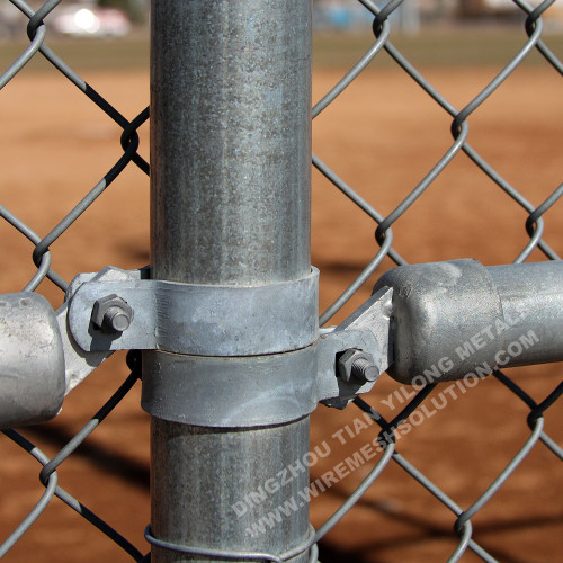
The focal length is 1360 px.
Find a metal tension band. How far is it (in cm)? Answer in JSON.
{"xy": [203, 315], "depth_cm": 50.6}
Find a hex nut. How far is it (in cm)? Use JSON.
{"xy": [112, 314], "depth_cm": 50.7}
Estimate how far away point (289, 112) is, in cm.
51.3
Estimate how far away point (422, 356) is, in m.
0.566
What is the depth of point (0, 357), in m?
0.495
